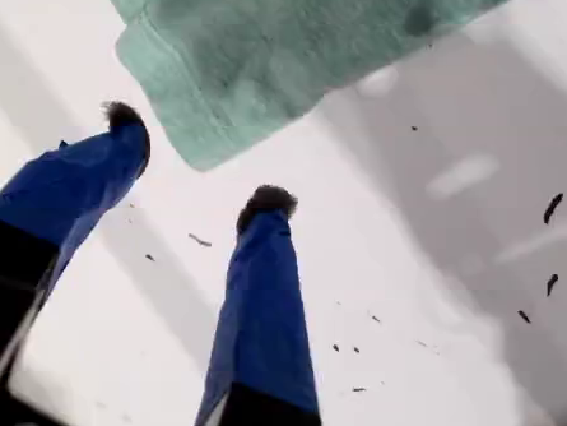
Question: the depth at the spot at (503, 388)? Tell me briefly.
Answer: The spot at (503, 388) has a depth from the camera of 0.239 metres.

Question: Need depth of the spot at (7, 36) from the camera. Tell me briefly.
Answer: The spot at (7, 36) appears at a camera distance of 0.216 metres.

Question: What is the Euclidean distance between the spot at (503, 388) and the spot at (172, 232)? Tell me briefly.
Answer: Straight-line distance, the spot at (503, 388) to the spot at (172, 232): 0.139 metres.

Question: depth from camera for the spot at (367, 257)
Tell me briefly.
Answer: From the lens, the spot at (367, 257) is about 0.222 metres away.

